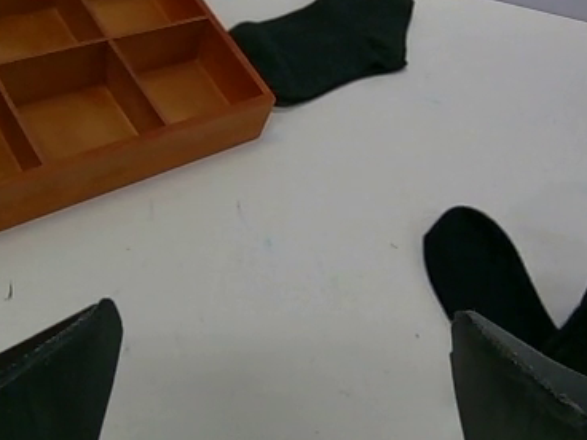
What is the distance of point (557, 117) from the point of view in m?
0.66

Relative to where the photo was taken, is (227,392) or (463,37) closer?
(227,392)

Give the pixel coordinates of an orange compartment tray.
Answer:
(42, 149)

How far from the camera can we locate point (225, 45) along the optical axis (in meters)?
0.49

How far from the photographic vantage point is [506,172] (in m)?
0.58

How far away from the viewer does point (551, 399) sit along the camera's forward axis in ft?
0.29

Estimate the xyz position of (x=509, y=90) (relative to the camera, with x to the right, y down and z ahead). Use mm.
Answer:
(225, -135, 650)

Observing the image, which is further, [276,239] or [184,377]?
[276,239]

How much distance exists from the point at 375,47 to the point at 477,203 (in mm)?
180

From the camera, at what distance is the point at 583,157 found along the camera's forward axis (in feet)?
2.07

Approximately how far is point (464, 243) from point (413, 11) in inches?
11.19

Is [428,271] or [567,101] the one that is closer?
[428,271]

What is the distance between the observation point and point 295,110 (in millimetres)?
539

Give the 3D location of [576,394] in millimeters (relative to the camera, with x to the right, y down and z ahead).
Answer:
(43, 26, 92)

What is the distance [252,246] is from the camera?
453mm

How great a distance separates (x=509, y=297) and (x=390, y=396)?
146 mm

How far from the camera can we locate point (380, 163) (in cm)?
53.6

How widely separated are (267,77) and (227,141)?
0.264 ft
